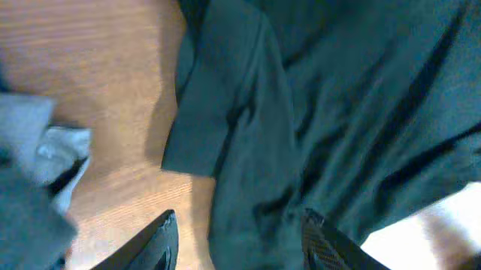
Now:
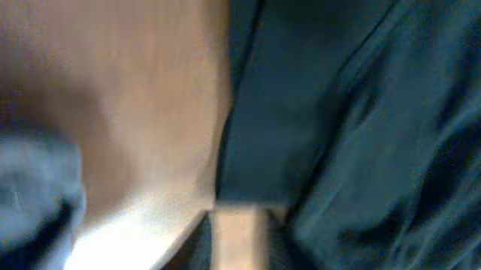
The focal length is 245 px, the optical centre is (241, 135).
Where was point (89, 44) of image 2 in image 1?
[105, 78]
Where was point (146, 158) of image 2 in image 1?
[127, 142]
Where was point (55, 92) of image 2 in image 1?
[83, 101]
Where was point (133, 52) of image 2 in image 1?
[128, 84]
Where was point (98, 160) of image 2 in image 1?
[99, 141]
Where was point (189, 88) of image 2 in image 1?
[156, 103]
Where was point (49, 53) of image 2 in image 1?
[85, 82]
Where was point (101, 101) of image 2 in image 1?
[107, 107]
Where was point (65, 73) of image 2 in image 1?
[90, 92]
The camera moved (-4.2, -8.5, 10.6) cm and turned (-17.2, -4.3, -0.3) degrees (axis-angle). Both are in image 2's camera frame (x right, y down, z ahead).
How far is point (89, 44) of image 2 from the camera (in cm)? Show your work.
Match in image 1: (105, 78)
Lens distortion: small
With the camera's turn undone = (105, 78) rotated by (17.2, 4.3, 0.3) degrees = (114, -5)
Shift in y = -5 - 44 = -49 px
Pixels from centre = -5 - 135 = -140 px
Depth = (focal length * move down - pixels from centre * move ahead) / shift = (245 * (-8.5) - (-140) * 10.6) / (-49) = (-2082.5 - (-1484)) / (-49) = -598.5 / (-49) = 12.2 cm
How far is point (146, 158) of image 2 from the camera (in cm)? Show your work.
Match in image 1: (127, 142)
Lens distortion: small
With the camera's turn undone = (127, 142) rotated by (17.2, 4.3, 0.3) degrees = (145, 67)
Shift in y = 67 - 158 = -91 px
Pixels from centre = 67 - 135 = -68 px
Depth = (focal length * move down - pixels from centre * move ahead) / shift = (245 * (-8.5) - (-68) * 10.6) / (-91) = (-2082.5 - (-720.8)) / (-91) = -1361.7 / (-91) = 15.0 cm
